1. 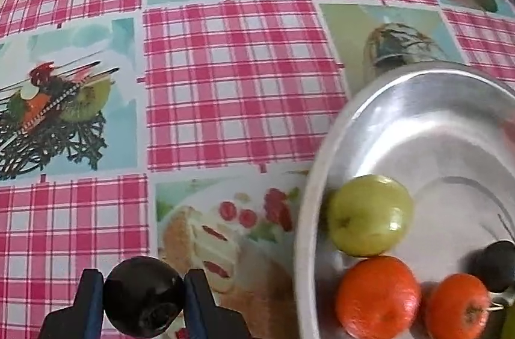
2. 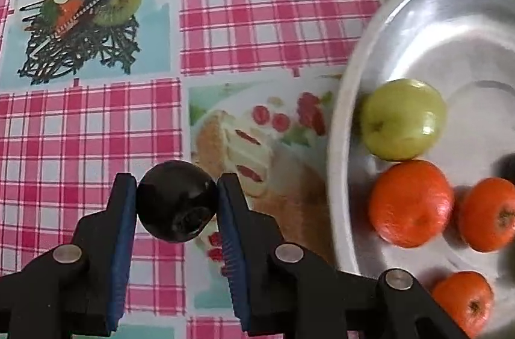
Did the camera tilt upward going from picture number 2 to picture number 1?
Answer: yes
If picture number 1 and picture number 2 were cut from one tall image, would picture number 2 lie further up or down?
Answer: down
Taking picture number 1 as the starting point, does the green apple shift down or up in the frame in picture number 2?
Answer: up
